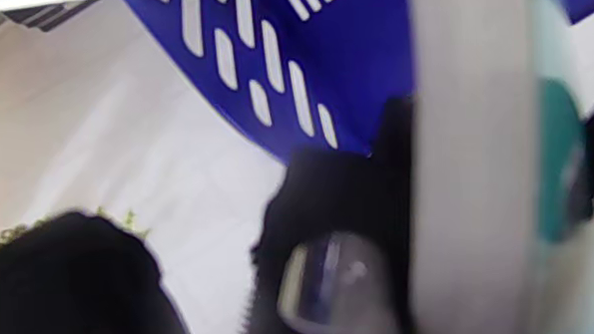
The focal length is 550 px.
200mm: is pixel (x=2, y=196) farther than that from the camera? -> yes
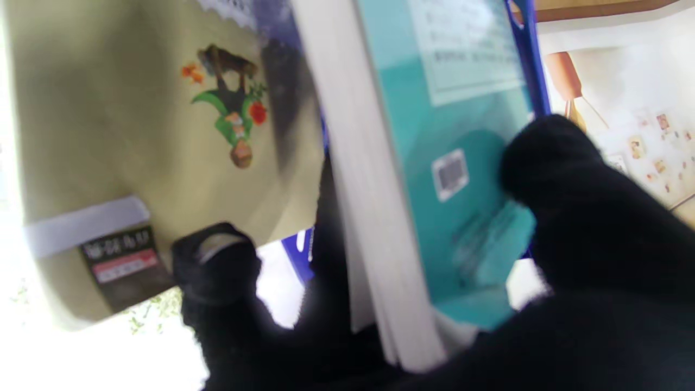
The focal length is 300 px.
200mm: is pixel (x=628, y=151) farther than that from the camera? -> yes
